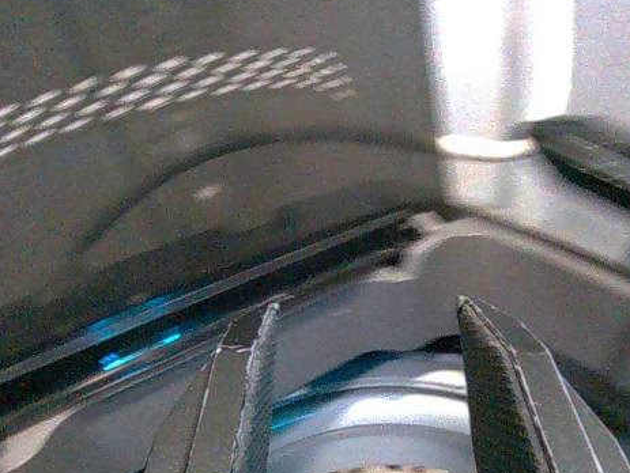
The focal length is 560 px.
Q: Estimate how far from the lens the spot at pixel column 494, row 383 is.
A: Roughly 8.8 cm.
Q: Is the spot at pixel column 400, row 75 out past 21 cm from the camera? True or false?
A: true
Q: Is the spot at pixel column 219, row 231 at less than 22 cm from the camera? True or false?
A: false
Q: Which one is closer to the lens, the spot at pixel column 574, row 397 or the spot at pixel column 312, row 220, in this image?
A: The spot at pixel column 574, row 397, I think.
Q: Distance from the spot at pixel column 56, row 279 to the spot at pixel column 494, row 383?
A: roughly 27.2 cm
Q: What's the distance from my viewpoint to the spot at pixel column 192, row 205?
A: Roughly 33.2 cm from the viewpoint.
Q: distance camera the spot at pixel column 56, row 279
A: I'd estimate 29.9 cm.
